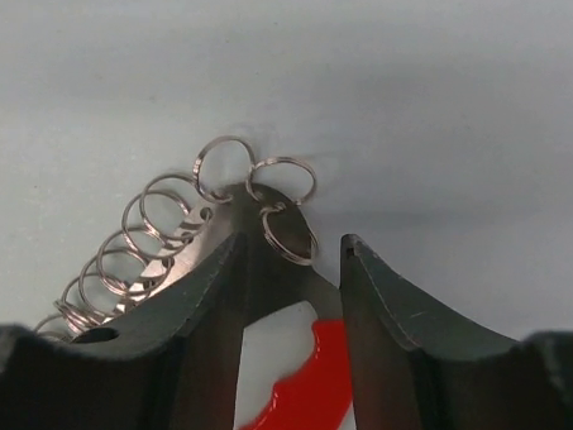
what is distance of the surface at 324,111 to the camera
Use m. about 0.168 m
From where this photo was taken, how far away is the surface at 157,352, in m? about 0.064 m
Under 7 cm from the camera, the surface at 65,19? no
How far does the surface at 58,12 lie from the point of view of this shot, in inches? about 6.2 in
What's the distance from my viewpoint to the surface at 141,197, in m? about 0.164 m
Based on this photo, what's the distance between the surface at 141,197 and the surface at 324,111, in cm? about 6.8 cm
